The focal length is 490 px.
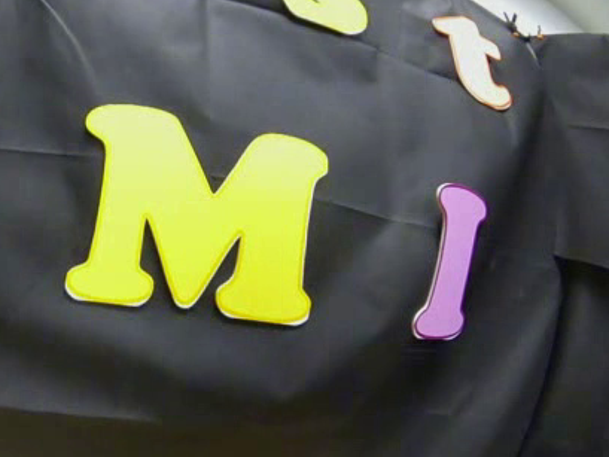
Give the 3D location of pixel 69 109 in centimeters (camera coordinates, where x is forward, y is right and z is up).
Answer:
(58.5, -29.7, 19.9)

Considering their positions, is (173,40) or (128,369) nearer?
(128,369)

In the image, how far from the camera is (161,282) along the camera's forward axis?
2.024 feet

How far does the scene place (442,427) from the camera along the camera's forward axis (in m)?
0.94

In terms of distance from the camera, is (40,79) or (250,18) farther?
(250,18)

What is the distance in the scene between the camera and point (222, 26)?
739mm

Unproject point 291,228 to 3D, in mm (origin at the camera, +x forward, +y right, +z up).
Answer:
(734, -21, -1)

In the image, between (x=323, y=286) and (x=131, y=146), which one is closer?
(x=131, y=146)

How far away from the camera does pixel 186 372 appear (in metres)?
0.61

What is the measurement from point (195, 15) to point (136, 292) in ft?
1.72

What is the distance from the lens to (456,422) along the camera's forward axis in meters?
0.96

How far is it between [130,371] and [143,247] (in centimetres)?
19.0

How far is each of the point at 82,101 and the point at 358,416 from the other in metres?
0.72

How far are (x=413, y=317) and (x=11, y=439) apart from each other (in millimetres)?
711

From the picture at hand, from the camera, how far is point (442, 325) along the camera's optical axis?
91.0 cm

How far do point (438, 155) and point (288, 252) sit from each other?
43.1cm

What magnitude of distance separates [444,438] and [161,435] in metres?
0.66

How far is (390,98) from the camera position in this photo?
0.90m

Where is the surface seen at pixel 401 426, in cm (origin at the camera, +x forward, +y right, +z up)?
(86.1, 22.1, -40.1)

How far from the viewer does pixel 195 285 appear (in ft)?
2.11

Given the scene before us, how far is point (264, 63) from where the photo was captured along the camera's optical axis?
76.2 centimetres
